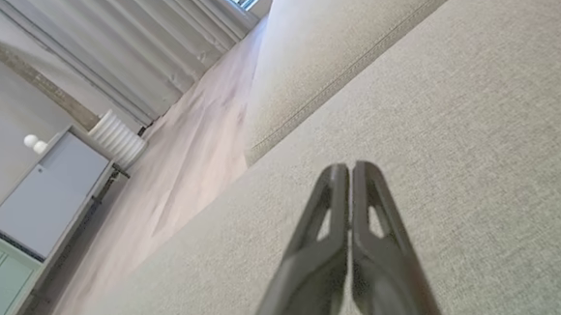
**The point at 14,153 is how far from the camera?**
3.15m

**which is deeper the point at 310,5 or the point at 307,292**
The point at 310,5

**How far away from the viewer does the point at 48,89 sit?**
3.43m

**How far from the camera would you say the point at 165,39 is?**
3.90m

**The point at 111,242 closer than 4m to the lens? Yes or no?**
Yes

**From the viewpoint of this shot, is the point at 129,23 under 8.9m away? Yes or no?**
Yes

